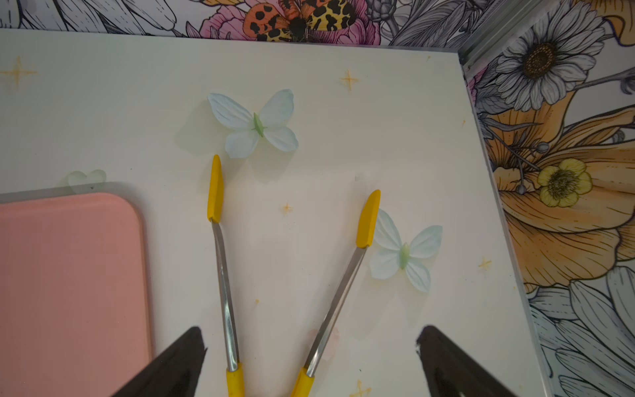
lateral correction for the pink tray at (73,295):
left
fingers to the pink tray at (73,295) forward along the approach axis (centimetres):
8
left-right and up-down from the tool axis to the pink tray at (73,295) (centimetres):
22 to the left and 7 down
